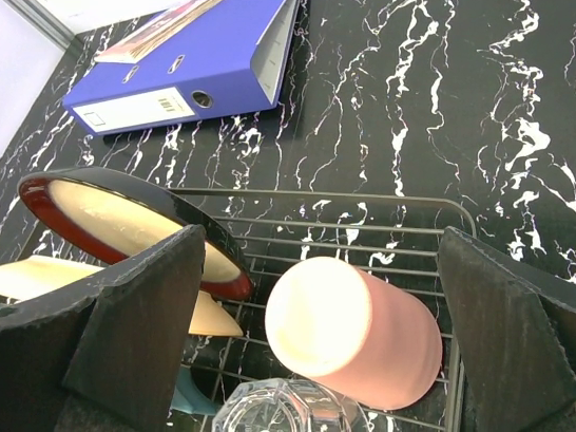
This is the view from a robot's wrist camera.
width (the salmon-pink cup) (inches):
2.4
